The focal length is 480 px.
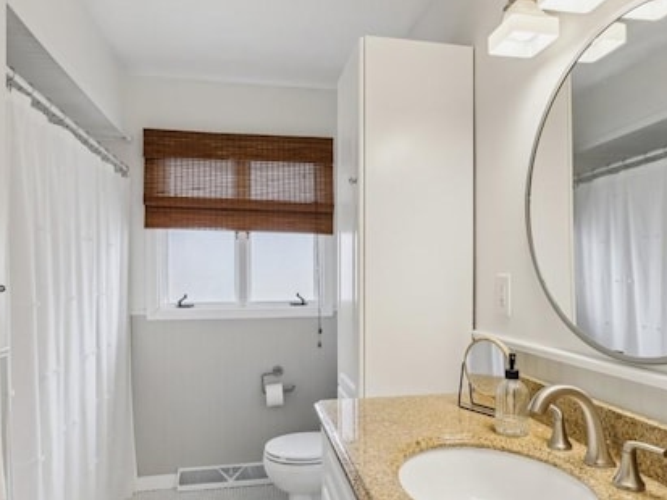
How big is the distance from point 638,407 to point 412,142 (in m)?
1.06

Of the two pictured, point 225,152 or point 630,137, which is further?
point 225,152

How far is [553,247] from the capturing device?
1259 millimetres

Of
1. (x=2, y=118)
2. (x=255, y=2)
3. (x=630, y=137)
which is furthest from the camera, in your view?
(x=255, y=2)

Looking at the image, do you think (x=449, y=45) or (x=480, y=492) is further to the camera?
(x=449, y=45)

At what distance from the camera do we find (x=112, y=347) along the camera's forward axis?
2.55 metres

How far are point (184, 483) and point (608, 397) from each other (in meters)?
2.57

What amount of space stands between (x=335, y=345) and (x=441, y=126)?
1723mm

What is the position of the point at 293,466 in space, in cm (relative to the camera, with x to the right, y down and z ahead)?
(-19, 106, 229)

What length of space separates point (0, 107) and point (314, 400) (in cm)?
222

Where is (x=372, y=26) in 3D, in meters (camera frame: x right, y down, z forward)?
(0.19, -1.06, 2.36)

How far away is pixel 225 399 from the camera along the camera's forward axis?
9.62 feet

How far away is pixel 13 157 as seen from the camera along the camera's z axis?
1.57m

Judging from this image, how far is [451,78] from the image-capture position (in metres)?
1.73

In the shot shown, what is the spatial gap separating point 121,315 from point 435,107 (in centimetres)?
204

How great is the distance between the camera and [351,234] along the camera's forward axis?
5.76ft

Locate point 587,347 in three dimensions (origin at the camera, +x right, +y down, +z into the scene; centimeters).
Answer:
(61, 23, 112)

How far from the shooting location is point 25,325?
5.23 feet

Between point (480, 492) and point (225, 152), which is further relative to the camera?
point (225, 152)

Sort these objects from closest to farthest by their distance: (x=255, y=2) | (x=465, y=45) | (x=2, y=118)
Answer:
(x=2, y=118) → (x=465, y=45) → (x=255, y=2)

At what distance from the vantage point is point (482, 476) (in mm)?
1078

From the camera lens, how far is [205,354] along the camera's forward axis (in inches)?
116

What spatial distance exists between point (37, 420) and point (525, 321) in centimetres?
162
